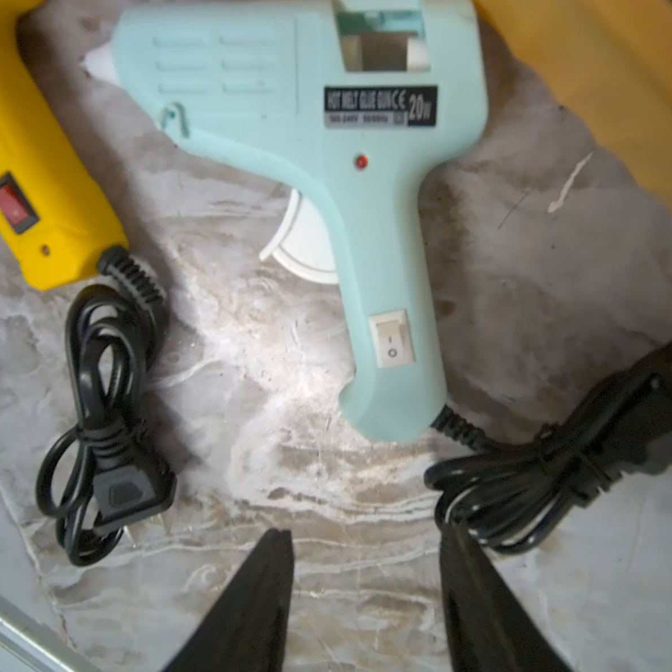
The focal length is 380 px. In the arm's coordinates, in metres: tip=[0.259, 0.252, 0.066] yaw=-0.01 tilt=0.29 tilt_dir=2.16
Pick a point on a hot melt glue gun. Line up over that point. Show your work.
Hot melt glue gun: pixel (328, 94)
Going straight down, the gripper lands at: (392, 445)
Error right in the image ≈ -0.013 m
Error up in the image ≈ 0.102 m
Image right, in the arm's axes = (cos(yaw), sin(yaw)) = (cos(-0.01), sin(-0.01)) = (1.000, -0.010)
Image up, in the arm's axes = (-sin(yaw), cos(yaw)) = (0.010, 1.000)
Move = error right * image right + error up * image up = -0.013 * (1.000, -0.010) + 0.102 * (0.010, 1.000) = (-0.012, 0.102) m
New position = tip + move = (0.259, 0.252) + (-0.012, 0.102) = (0.247, 0.354) m
Length of the move = sqrt((-0.012)^2 + 0.102^2) = 0.103 m
Lined up already (within 0.02 m)? 0.103 >= 0.02, so no
